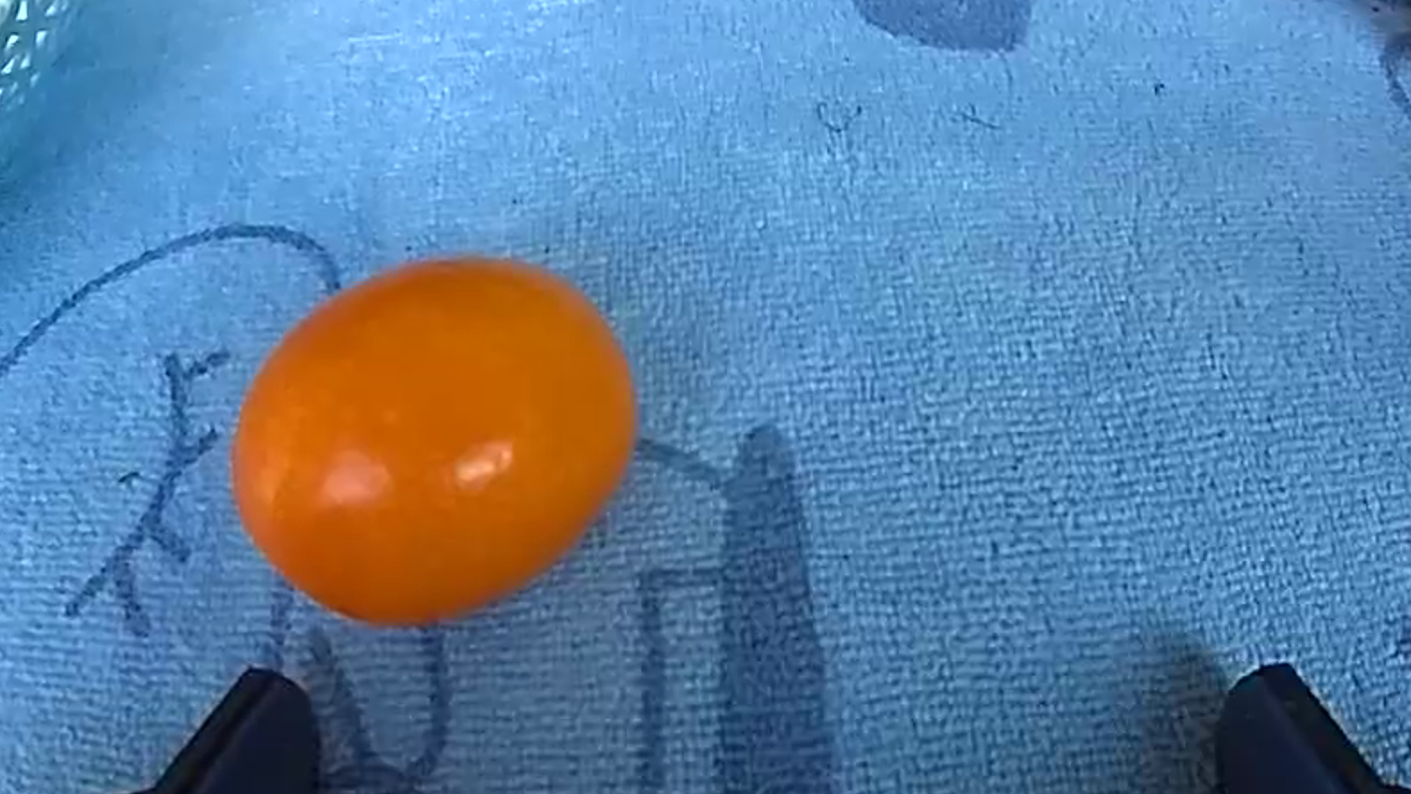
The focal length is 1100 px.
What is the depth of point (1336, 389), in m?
0.13
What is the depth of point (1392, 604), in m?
0.11
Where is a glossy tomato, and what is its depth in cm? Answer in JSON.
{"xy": [434, 441], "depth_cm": 9.8}
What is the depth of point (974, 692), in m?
0.11
